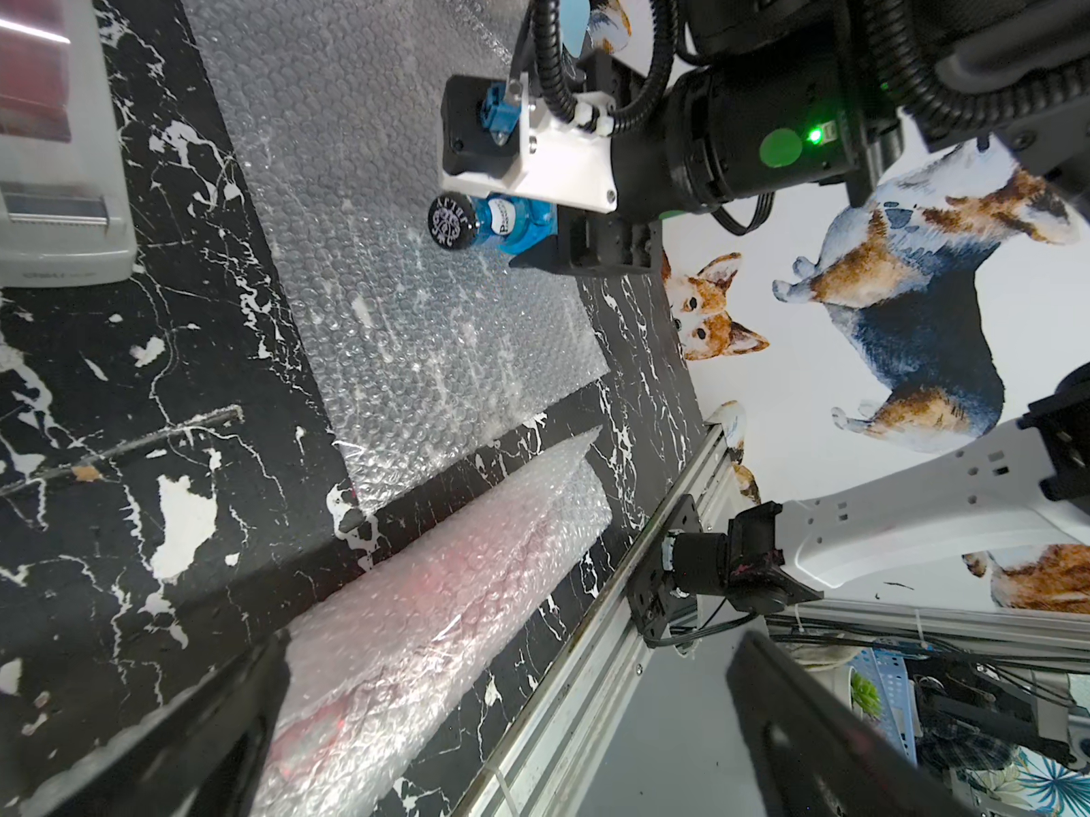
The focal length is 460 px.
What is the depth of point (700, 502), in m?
0.639
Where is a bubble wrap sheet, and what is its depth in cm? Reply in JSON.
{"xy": [389, 651], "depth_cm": 20.1}
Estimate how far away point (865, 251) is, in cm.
59.4
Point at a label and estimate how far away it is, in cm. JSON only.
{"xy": [503, 211], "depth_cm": 24.6}
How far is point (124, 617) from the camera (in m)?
0.183
